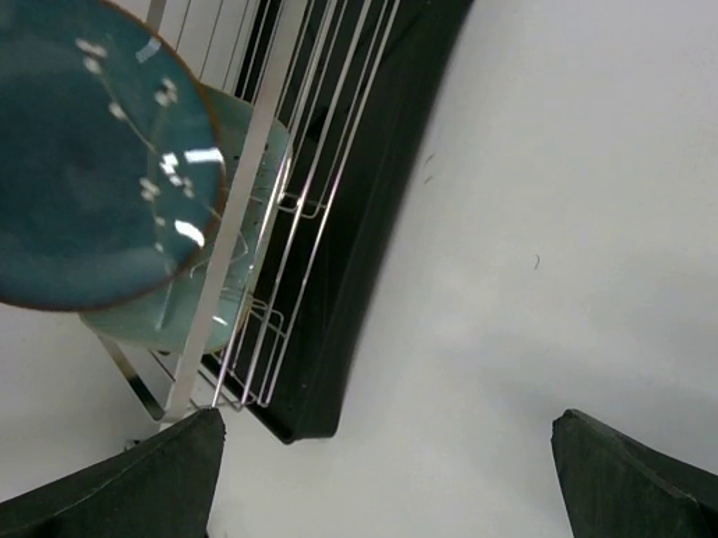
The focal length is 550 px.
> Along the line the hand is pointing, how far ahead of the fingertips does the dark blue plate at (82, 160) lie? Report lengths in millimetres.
about 244 millimeters
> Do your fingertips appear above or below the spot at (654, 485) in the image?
above
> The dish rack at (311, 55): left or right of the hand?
left
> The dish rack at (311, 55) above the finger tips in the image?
yes
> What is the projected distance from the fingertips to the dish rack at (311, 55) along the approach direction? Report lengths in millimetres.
about 423 millimeters
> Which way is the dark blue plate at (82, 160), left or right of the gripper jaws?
left
